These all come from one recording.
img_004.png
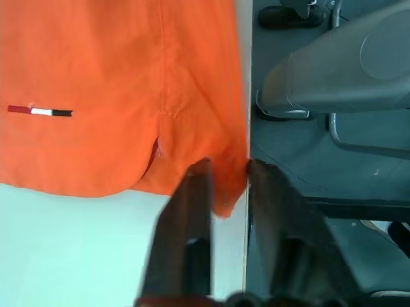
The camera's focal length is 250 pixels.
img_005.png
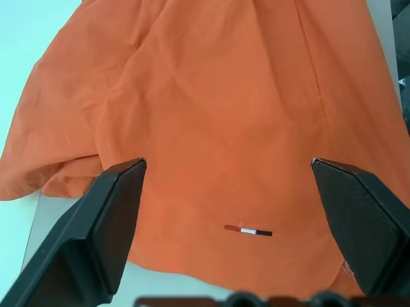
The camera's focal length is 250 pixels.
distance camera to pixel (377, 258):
66 mm.
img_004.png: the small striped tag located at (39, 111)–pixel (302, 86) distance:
268 mm.
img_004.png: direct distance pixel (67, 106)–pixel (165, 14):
79 mm.
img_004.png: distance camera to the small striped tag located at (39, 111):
153 mm.
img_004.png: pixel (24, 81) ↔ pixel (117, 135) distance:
73 mm.
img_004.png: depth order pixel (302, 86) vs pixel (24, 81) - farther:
Pixel (302, 86).
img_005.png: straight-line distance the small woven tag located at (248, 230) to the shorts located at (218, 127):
92 mm.
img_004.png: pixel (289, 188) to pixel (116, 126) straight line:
98 mm.
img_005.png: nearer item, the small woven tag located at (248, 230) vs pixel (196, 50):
The small woven tag located at (248, 230).
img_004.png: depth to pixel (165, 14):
119 mm.
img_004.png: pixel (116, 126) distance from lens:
138 mm.
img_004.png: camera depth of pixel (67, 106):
149 mm.
